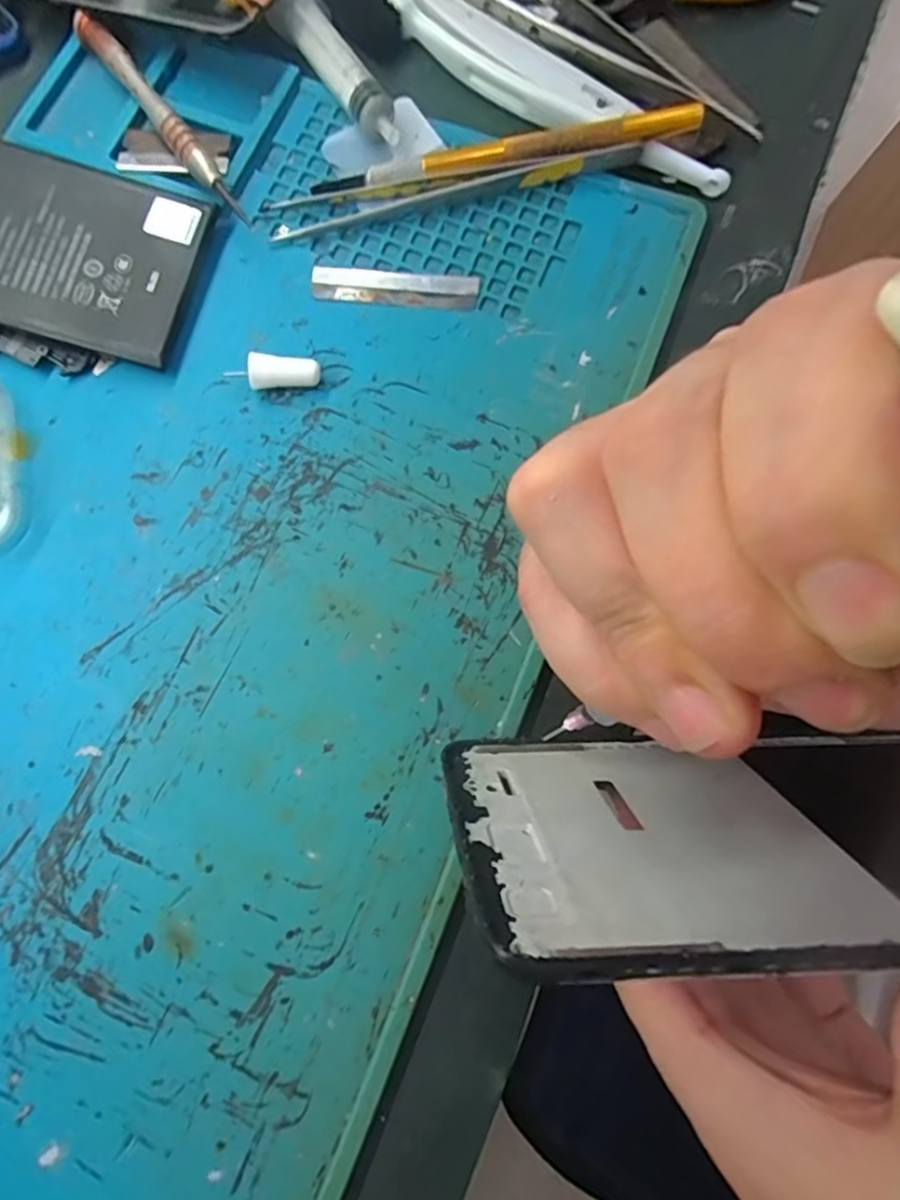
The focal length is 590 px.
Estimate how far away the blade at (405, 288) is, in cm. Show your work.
Opposite edges: (311, 283), (479, 294)
Physical size across the line of sight ≈ 5.8 cm
Size in the image = √((479 − 311)² + (294 − 283)²) = 168 px
Depth = focal length × physical size / size in the image = 590 × 5.8 / 168 = 20.4 cm
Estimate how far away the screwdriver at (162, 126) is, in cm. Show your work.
Opposite edges: (75, 12), (249, 225)
Physical size across the line of sight ≈ 9.8 cm
Size in the image = √((249 − 75)² + (225 − 12)²) = 275 px
Depth = focal length × physical size / size in the image = 590 × 9.8 / 275 = 21.0 cm
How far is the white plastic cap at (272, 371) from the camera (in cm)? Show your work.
Opposite edges: (226, 372), (320, 383)
Physical size across the line of sight ≈ 3.1 cm
Size in the image = √((320 − 226)² + (383 − 372)²) = 95 px
Depth = focal length × physical size / size in the image = 590 × 3.1 / 95 = 19.3 cm
